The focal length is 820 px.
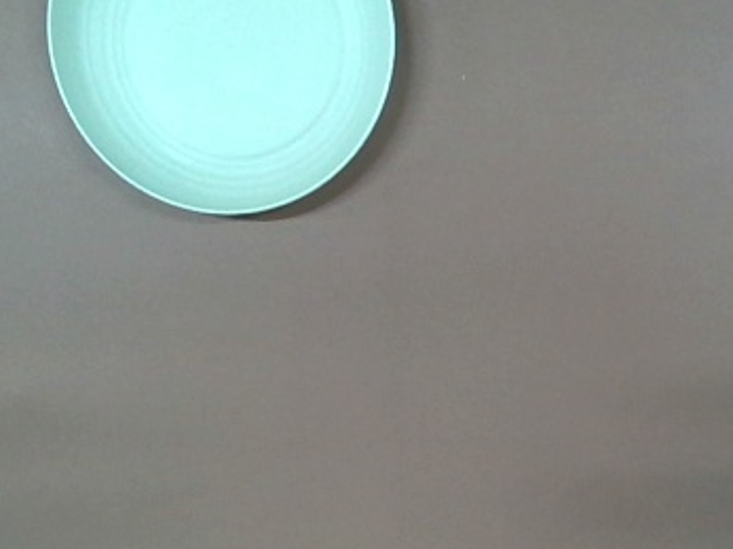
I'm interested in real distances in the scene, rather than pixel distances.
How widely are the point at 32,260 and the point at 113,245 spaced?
60 millimetres

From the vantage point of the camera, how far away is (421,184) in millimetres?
574

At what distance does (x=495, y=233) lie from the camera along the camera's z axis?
1.872ft

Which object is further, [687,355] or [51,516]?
[51,516]

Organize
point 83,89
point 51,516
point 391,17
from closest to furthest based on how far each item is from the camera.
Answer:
point 391,17, point 83,89, point 51,516

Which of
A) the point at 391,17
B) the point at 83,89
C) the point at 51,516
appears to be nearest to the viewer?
the point at 391,17

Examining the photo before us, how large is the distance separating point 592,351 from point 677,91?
0.187 metres

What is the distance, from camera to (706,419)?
0.563 m

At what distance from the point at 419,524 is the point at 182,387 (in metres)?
0.202

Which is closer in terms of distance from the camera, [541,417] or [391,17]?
[391,17]

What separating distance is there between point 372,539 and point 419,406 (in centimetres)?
11.0

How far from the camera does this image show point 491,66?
560 mm

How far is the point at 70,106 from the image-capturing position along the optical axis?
1.877 feet

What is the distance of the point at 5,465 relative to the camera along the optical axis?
24.90 inches

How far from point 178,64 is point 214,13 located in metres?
0.042

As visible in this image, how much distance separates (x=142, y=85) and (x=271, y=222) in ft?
0.411

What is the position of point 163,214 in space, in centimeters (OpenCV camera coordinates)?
(-14.1, -4.1, 59.9)

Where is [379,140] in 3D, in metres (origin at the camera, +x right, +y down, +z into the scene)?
(0.010, -0.091, 0.575)

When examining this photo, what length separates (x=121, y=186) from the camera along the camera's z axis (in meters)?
0.600

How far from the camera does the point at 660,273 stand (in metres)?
0.559

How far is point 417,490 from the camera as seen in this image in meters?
0.596

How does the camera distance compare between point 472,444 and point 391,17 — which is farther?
point 472,444

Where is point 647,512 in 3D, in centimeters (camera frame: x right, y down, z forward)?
(20.8, 17.6, 57.5)
